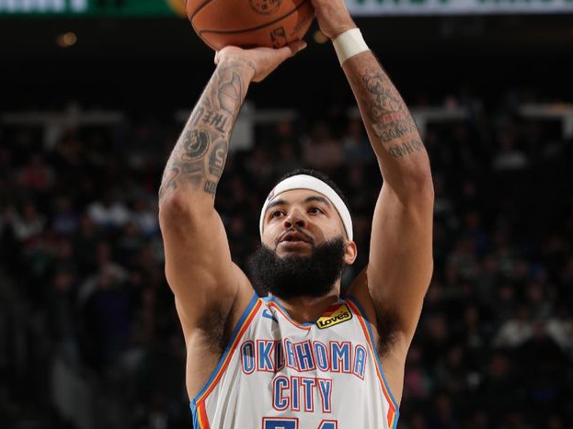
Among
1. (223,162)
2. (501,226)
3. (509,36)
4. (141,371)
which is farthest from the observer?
(509,36)

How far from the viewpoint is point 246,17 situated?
764cm

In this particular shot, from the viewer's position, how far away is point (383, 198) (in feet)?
25.1

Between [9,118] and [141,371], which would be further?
[9,118]

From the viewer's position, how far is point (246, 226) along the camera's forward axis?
2491cm

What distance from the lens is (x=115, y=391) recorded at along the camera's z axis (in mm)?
22857

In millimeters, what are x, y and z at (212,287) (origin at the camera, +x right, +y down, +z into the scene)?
(-212, 212, 7236)

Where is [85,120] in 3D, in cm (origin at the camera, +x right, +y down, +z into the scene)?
(-285, -133, 3566)

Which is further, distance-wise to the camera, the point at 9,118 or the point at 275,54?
the point at 9,118

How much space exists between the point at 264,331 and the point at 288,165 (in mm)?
20026

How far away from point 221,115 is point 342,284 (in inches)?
600

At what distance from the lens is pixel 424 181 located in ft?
24.7

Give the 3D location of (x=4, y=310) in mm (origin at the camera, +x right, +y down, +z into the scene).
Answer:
(-2772, 948, 24732)

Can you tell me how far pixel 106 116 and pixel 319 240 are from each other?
2844 cm

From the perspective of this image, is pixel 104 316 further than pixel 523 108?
No

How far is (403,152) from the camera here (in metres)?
7.52

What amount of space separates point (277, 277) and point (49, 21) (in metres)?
23.2

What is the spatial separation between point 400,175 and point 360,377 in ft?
2.20

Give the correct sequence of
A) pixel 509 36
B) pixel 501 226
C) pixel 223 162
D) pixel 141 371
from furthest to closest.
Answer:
pixel 509 36 > pixel 501 226 > pixel 141 371 > pixel 223 162

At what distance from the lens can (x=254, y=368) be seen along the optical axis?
716 cm

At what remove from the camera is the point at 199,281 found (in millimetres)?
7147

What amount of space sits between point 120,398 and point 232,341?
15538 millimetres

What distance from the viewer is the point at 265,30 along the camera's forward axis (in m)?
7.64
